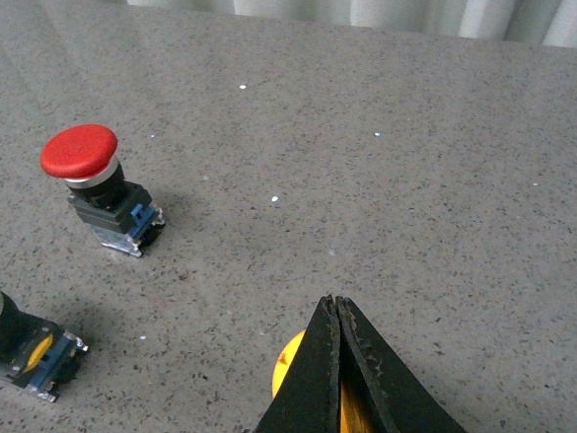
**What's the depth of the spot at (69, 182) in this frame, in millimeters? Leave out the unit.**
197

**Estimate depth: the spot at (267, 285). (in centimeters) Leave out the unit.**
22.7

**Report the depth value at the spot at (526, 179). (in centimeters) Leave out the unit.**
26.5

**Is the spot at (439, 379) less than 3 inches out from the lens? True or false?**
false

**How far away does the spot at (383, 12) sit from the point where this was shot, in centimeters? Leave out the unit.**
42.5

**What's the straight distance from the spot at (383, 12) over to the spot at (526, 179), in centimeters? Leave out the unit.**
26.0

